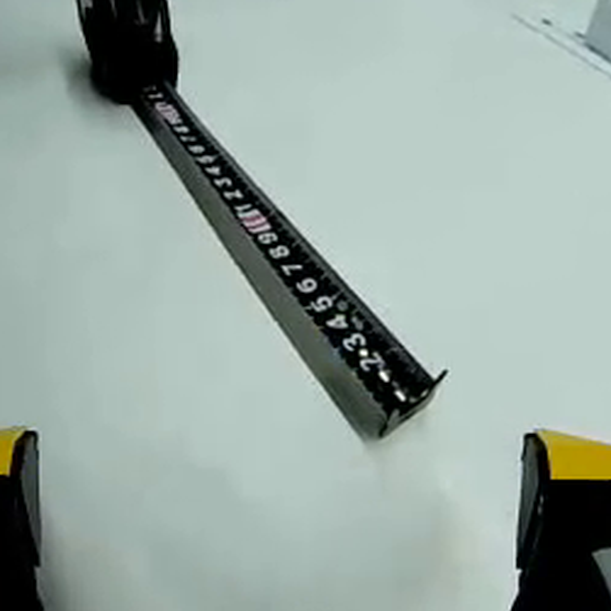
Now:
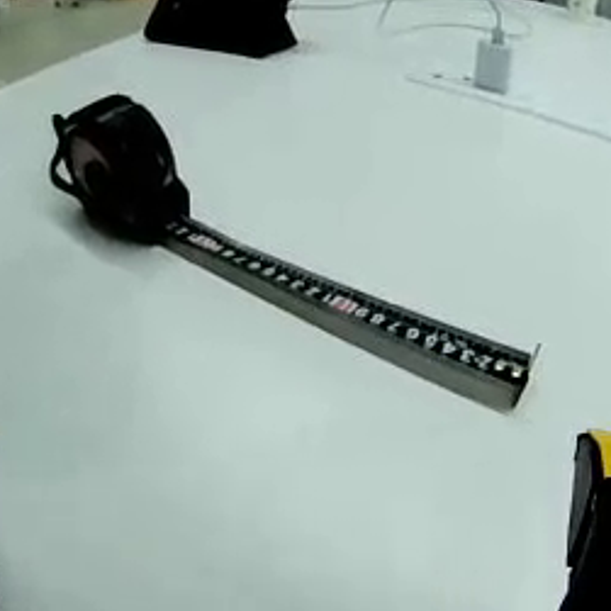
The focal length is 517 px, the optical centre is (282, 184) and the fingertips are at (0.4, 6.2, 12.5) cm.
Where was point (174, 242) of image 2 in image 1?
[143, 105]
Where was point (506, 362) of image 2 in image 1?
[396, 375]
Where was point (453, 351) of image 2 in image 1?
[342, 329]
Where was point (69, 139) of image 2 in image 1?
out of view
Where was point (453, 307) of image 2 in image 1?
[377, 276]
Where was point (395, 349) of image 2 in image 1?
[280, 296]
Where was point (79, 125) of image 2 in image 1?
out of view
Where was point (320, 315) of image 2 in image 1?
[227, 224]
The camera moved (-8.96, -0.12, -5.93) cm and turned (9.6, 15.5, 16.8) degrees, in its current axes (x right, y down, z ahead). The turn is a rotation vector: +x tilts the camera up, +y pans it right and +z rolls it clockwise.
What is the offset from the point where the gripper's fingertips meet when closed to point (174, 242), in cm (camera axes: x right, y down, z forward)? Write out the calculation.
Match in image 1: (143, 105)
Lens distortion: small
With the camera's turn undone = (143, 105) rotated by (-9.6, -15.5, -16.8) degrees = (-27, 258)
Shift in x = -27 - 174 = -201 px
Pixels from centre = -27 - 282 = -309 px
Depth = (focal length * move right - pixels from centre * move ahead) / shift = (517 * (-8.96) - (-309) * (-5.93)) / (-201) = (-4632.32 - 1832.37) / (-201) = -6464.69 / (-201) = 32.2 cm
Right of the camera = (x - centre x) * depth / focal length = (174 - 282) * 32.2 / 517 = -6.7 cm
Down from the camera = (y - centre y) * depth / focal length = (242 - 184) * 32.2 / 517 = 3.6 cm
From the fingertips = (right, down, depth) - fingertips = (-6.7, 3.6, 32.2) - (0.4, 6.2, 12.5) = (-7.1, -2.6, 19.7) cm
Between the fingers? no
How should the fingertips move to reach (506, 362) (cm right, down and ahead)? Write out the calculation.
Match in image 1: (396, 375)
Lens distortion: too large to triangulate
Depth by eye ~ 21.6 cm
Right of the camera ~ 10.5 cm
Down from the camera ~ 8.4 cm
From the fingertips = (right, down, depth) - fingertips = (10.5, 8.4, 21.6) - (0.4, 6.2, 12.5) = (10.1, 2.2, 9.1) cm
Between the fingers? no
